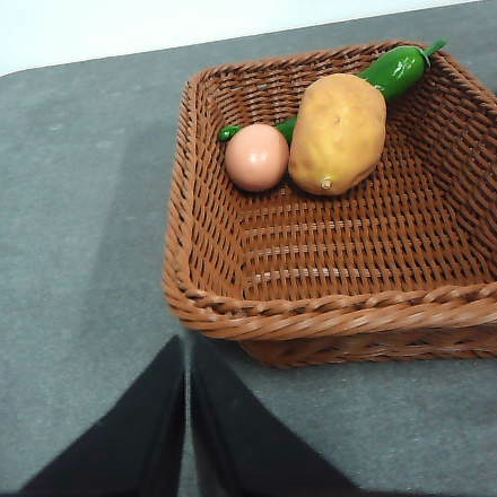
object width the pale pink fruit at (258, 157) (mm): 42
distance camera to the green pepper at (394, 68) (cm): 37.3
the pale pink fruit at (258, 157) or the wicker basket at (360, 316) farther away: pale pink fruit
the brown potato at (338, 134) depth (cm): 30.3
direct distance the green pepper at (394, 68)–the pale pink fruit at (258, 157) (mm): 130
